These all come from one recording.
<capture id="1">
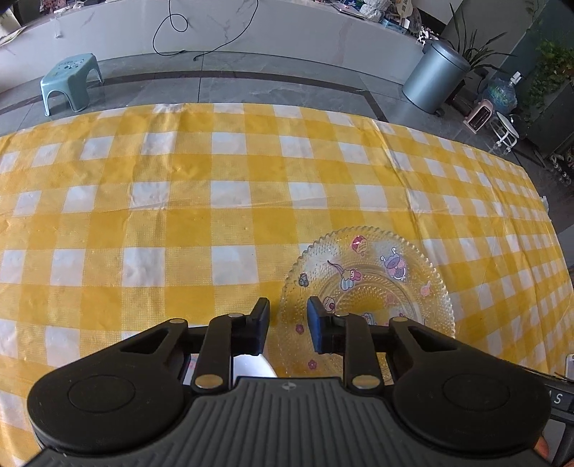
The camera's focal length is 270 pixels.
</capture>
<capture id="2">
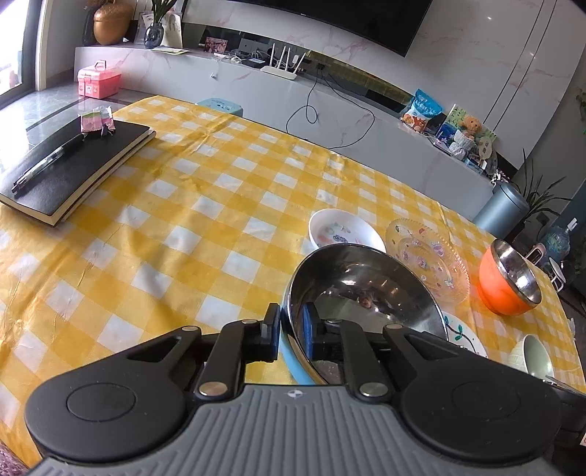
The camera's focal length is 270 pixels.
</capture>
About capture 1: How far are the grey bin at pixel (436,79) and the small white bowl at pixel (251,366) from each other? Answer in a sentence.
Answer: The distance from the grey bin at pixel (436,79) to the small white bowl at pixel (251,366) is 149.5 cm.
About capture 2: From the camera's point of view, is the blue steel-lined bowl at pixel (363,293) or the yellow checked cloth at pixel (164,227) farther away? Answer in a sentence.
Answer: Between the yellow checked cloth at pixel (164,227) and the blue steel-lined bowl at pixel (363,293), the more distant from the lens is the yellow checked cloth.
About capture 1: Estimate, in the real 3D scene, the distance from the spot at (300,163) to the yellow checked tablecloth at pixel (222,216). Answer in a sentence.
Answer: distance from the spot at (300,163) to the yellow checked tablecloth at pixel (222,216) is roughly 8.7 cm
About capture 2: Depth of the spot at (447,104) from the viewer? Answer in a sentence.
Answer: The distance from the camera to the spot at (447,104) is 134.0 cm.
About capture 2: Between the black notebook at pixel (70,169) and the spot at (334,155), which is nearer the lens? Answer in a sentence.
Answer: Checking the spot at (334,155) against the black notebook at pixel (70,169), the one with less depth is the black notebook at pixel (70,169).
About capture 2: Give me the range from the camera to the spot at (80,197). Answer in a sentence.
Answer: By my estimate, the spot at (80,197) is 21.5 cm from the camera.
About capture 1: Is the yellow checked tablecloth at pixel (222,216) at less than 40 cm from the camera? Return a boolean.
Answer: true
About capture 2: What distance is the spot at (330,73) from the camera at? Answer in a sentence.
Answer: The spot at (330,73) has a depth from the camera of 140.3 cm.
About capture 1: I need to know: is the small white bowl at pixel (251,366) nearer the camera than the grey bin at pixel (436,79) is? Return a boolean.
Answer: true
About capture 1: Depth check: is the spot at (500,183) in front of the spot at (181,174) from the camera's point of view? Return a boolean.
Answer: false
